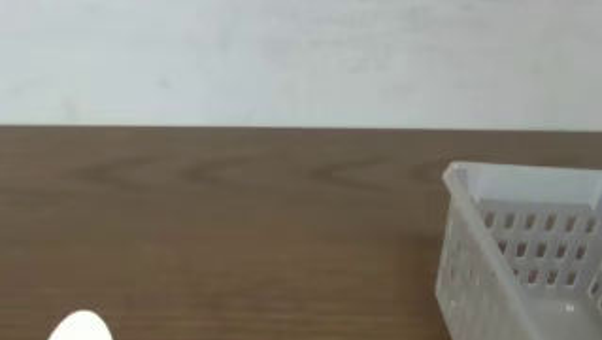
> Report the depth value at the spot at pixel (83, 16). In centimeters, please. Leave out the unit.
55.1
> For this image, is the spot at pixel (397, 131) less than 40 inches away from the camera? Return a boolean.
True
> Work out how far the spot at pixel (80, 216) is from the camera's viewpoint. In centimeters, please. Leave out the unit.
45.2
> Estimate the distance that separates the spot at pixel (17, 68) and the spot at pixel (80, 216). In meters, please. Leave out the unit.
0.191
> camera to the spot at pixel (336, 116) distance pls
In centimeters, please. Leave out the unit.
63.9
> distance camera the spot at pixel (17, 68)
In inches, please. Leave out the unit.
22.0
